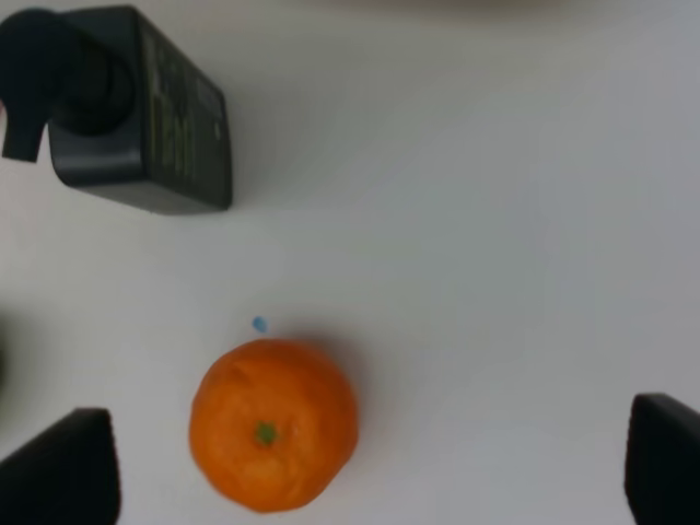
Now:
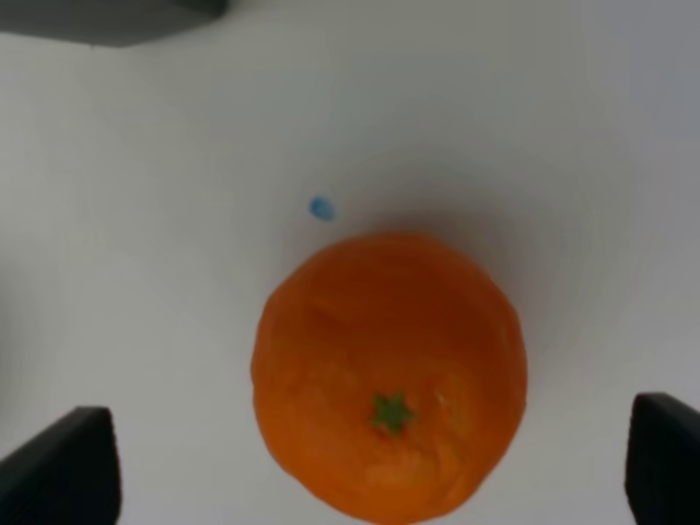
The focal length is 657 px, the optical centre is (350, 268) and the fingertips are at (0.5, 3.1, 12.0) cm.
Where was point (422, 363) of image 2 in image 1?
[286, 405]
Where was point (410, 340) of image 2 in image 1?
[283, 392]
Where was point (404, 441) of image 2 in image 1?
[269, 451]
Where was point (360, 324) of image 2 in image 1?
[257, 380]
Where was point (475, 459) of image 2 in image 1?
[310, 470]
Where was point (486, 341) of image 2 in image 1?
[328, 402]
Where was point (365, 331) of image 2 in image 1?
[259, 384]
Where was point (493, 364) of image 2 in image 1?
[330, 415]
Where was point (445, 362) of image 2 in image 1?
[300, 407]
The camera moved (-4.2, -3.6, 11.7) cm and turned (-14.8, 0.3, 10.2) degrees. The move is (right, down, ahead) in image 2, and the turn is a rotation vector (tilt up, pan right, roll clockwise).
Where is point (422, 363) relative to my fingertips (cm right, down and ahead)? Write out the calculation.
Same point in image 1: (286, 405)
Lens distortion: small
Without the rotation = (286, 405) rotated by (14.8, -0.3, -10.2) degrees = (294, 243)
Parallax in x = 294 - 422 = -128 px
Pixels from centre = 294 - 350 = -56 px
Depth = (focal length * move right - pixels from centre * move ahead) / parallax = (657 * (-4.2) - (-56) * 11.7) / (-128) = (-2759.4 - (-655.2)) / (-128) = -2104.2 / (-128) = 16.4 cm
Right of the camera = (x - centre x) * depth / focal length = (422 - 350) * 16.4 / 657 = 1.8 cm
Down from the camera = (y - centre y) * depth / focal length = (363 - 268) * 16.4 / 657 = 2.4 cm
Offset = (right, down, depth) - fingertips = (1.8, 2.4, 16.4) - (0.5, 3.1, 12.0) = (1.3, -0.7, 4.4) cm
Would the fingertips close on that exact spot? no
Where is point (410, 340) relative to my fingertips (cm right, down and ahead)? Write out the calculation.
Same point in image 1: (283, 392)
Lens distortion: small
Without the rotation = (283, 392) rotated by (14.8, -0.3, -10.2) degrees = (288, 232)
Parallax in x = 288 - 410 = -122 px
Pixels from centre = 288 - 350 = -62 px
Depth = (focal length * move right - pixels from centre * move ahead) / parallax = (657 * (-4.2) - (-62) * 11.7) / (-122) = (-2759.4 - (-725.4)) / (-122) = -2034 / (-122) = 16.7 cm
Right of the camera = (x - centre x) * depth / focal length = (410 - 350) * 16.7 / 657 = 1.5 cm
Down from the camera = (y - centre y) * depth / focal length = (340 - 268) * 16.7 / 657 = 1.8 cm
Offset = (right, down, depth) - fingertips = (1.5, 1.8, 16.7) - (0.5, 3.1, 12.0) = (1.0, -1.3, 4.7) cm
Would the fingertips close on that exact spot? no
